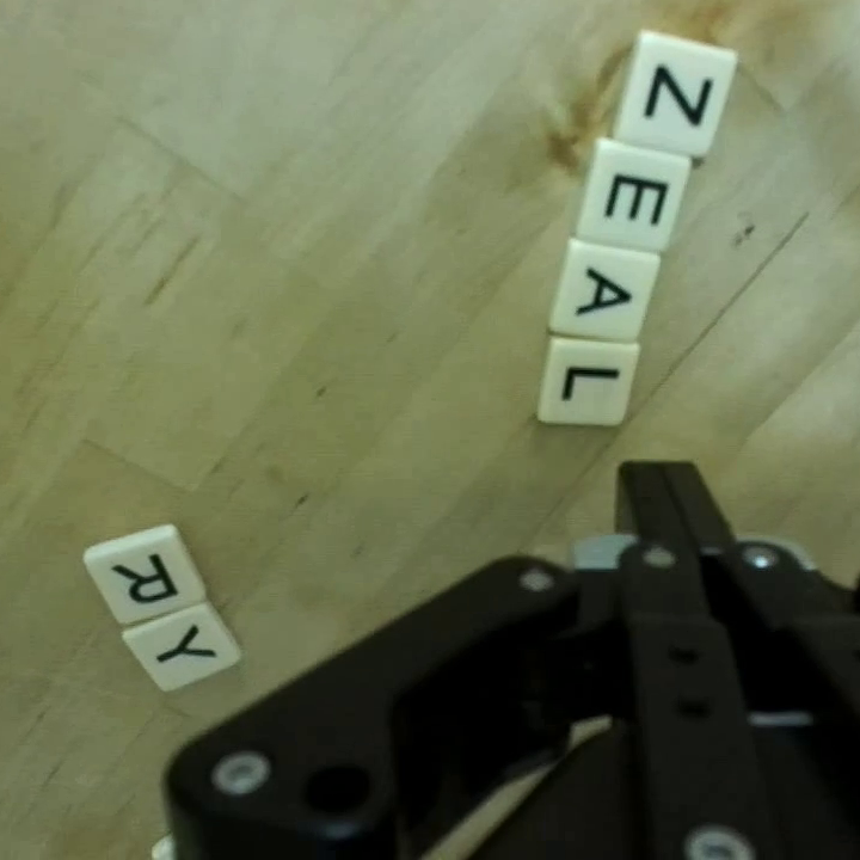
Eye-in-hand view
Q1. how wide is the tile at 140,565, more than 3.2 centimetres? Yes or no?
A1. no

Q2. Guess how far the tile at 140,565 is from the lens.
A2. 177 millimetres

